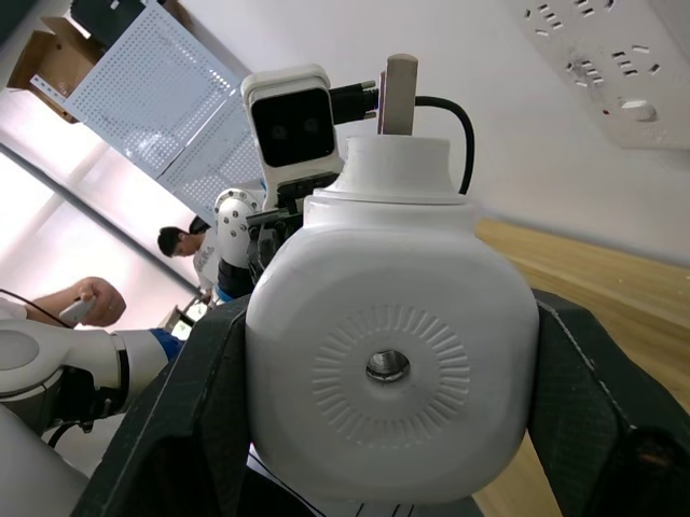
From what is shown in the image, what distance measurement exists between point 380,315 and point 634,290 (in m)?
0.420

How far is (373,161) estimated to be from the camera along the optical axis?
0.082 meters

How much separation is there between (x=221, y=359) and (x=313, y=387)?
0.061ft

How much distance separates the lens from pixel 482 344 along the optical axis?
7.8 centimetres

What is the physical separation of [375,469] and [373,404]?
0.042 ft

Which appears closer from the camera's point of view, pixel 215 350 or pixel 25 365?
pixel 215 350

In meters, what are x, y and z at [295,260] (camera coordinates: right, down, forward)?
(-0.009, 0.000, 0.077)

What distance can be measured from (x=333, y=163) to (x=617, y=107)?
0.562ft

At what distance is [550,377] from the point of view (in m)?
0.078

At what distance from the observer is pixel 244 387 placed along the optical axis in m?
0.081

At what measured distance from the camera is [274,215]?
0.226 m

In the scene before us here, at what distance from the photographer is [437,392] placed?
3.19 inches

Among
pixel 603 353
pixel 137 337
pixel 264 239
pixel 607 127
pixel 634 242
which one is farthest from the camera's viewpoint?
pixel 634 242

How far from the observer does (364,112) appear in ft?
0.765

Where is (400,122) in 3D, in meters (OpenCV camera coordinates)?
(0.012, -0.030, 0.092)

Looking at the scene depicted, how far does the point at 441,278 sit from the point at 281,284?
1.14 inches

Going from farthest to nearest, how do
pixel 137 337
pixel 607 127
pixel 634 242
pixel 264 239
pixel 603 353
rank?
pixel 634 242 > pixel 137 337 > pixel 607 127 > pixel 264 239 > pixel 603 353

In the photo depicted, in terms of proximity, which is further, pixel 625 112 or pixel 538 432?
pixel 625 112

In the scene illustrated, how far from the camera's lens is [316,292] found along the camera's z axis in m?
0.076

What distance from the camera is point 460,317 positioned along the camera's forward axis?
7.7cm

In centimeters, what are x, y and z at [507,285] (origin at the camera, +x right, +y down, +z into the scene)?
(3.0, 0.5, 7.9)

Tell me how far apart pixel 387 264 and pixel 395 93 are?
0.039 metres
